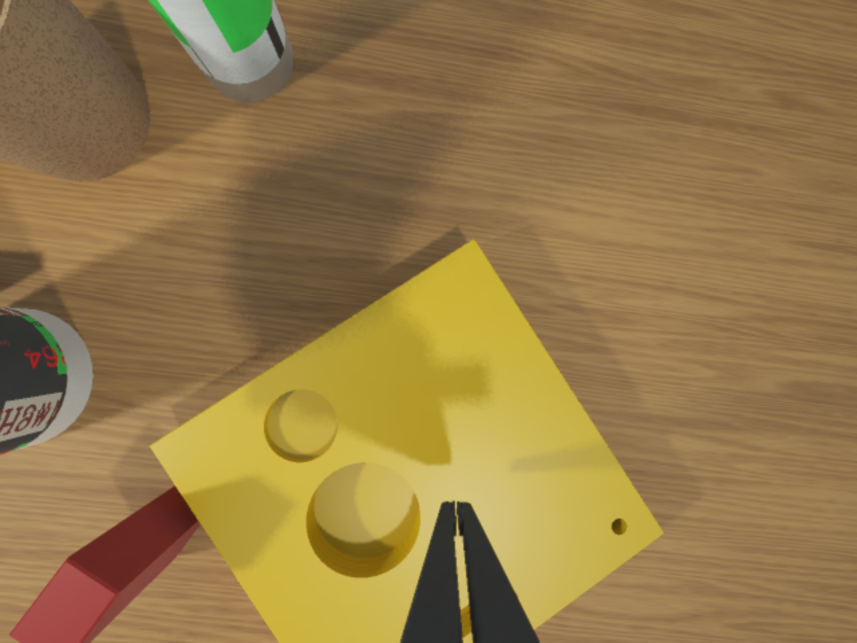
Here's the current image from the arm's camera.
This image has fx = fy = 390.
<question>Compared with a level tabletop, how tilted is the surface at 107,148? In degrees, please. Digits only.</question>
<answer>84</answer>
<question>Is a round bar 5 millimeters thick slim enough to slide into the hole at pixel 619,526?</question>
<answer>Yes.</answer>
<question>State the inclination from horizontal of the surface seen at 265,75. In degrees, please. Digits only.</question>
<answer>89</answer>
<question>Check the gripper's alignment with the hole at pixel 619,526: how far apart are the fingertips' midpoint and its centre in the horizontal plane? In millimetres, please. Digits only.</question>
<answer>84</answer>
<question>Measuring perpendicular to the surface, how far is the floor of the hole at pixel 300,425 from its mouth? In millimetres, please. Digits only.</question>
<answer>5</answer>
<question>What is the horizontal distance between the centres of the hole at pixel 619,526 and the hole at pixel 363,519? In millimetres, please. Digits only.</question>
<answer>120</answer>
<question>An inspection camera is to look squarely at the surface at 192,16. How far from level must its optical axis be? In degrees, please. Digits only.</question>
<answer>0</answer>
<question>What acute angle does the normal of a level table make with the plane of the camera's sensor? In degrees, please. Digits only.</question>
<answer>85</answer>
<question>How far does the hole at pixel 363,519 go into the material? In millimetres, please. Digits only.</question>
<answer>17</answer>
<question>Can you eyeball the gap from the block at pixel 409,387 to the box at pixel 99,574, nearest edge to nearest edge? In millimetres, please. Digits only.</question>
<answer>7</answer>
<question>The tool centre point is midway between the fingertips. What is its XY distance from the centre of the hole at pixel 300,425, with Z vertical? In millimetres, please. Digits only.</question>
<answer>72</answer>
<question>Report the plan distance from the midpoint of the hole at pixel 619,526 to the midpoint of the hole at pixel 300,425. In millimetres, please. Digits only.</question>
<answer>157</answer>
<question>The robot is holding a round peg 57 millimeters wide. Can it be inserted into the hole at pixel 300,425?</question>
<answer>No.</answer>
